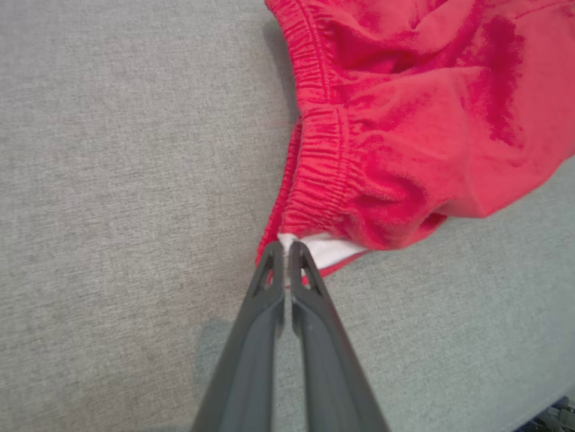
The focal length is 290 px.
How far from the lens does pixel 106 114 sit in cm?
15.6

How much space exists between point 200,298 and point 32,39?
0.17 meters

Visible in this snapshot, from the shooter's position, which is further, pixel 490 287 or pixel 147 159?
pixel 490 287

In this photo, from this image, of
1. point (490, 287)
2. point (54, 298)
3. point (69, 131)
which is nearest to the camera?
point (54, 298)

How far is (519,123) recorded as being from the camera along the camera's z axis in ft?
0.51

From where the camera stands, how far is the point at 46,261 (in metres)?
0.13

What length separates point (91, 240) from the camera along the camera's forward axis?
0.14m

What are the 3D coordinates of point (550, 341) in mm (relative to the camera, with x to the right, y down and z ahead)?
(172, 82, 178)

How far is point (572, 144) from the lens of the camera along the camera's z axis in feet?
0.53

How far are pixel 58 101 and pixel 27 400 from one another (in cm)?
14.1

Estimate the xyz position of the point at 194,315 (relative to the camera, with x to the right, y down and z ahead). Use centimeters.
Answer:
(-4.3, 4.6, 13.6)

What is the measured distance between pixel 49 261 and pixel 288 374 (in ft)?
0.39

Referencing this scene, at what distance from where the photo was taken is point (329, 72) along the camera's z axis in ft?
0.51

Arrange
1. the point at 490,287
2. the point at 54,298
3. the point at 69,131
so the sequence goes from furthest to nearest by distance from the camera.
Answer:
the point at 490,287
the point at 69,131
the point at 54,298

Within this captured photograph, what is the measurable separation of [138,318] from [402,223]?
0.12m

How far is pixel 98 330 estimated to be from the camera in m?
0.13

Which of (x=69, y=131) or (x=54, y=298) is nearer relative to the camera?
(x=54, y=298)

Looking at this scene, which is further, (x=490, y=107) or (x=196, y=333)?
(x=490, y=107)

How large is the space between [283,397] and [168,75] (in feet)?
0.60

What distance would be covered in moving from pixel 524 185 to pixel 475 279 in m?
0.06

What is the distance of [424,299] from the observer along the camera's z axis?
0.539 ft

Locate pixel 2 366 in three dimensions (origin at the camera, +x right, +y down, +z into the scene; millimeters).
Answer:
(-117, 62, 115)

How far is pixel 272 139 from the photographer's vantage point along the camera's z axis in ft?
0.56
